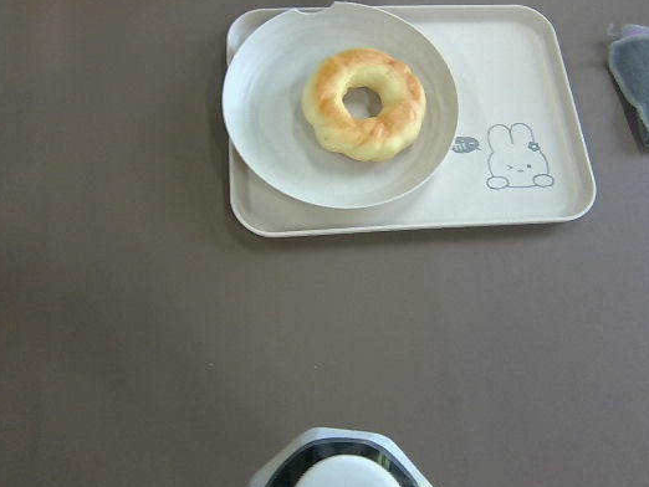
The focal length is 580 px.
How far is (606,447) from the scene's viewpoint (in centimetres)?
43.8

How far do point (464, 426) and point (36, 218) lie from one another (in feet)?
1.195

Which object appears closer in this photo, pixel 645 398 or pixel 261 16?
pixel 645 398

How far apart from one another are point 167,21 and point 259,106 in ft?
0.411

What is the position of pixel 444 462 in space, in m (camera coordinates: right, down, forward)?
(0.086, 0.157, 0.423)

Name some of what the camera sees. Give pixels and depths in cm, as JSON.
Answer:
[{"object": "bear drawing", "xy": [512, 157], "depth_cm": 50.7}]

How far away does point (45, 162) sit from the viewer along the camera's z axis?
46.4 centimetres

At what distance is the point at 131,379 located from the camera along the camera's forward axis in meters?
0.419

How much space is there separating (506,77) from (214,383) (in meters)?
0.372

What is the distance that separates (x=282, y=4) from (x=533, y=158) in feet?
0.884

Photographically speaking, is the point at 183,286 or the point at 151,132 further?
the point at 151,132

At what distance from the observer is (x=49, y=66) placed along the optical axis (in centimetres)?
49.2

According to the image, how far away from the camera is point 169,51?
1.669ft

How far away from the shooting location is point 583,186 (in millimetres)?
501

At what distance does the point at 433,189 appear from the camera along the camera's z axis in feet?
1.602

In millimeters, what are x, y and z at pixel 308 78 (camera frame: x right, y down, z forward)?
(-13, -139, 484)

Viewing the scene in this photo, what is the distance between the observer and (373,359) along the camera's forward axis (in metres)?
0.441

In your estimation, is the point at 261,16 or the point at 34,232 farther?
the point at 261,16
